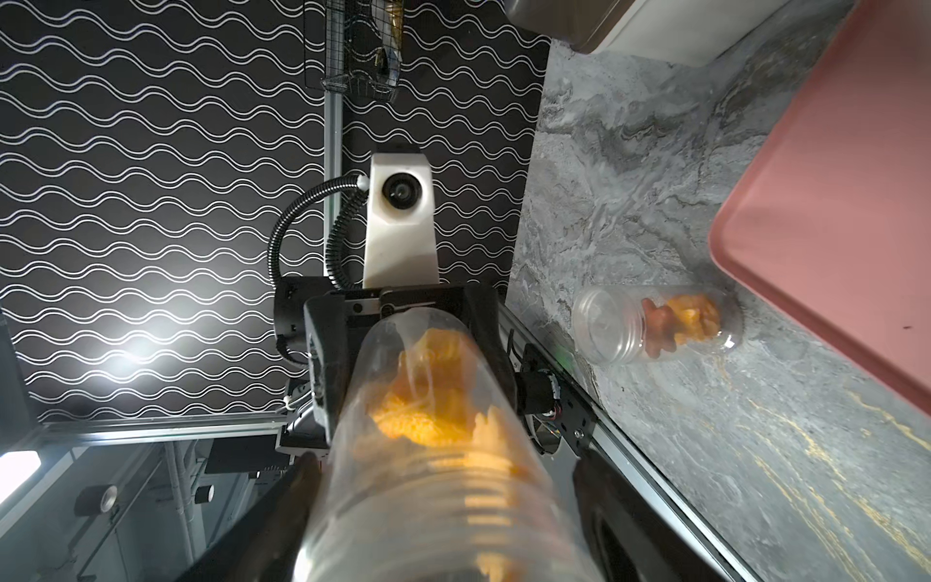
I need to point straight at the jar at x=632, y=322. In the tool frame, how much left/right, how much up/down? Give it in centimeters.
14.1 cm to the right, 5.1 cm down
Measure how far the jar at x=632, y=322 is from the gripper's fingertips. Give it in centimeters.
21.6 cm
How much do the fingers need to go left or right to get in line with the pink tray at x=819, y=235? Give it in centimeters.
26.3 cm to the right
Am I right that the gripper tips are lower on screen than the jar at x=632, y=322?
yes
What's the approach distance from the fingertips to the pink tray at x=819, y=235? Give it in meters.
0.163 m
